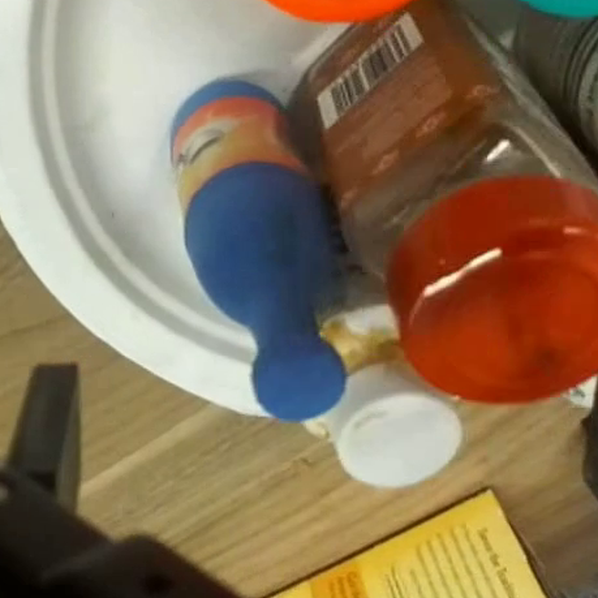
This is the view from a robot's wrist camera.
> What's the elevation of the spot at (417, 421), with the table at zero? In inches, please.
It's 3.8 inches up.
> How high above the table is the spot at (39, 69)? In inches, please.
It's 0.7 inches up.
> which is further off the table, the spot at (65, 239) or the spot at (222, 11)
It's the spot at (65, 239).
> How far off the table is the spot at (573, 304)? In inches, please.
Its height is 4.5 inches.
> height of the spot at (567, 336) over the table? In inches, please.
Its height is 4.5 inches.
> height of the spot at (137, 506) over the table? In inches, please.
Its height is 0.0 inches.
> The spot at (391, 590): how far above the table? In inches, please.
It's 0.9 inches up.
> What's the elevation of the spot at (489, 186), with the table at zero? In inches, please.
Its height is 3.9 inches.
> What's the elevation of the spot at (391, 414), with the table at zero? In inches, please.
It's 3.8 inches up.
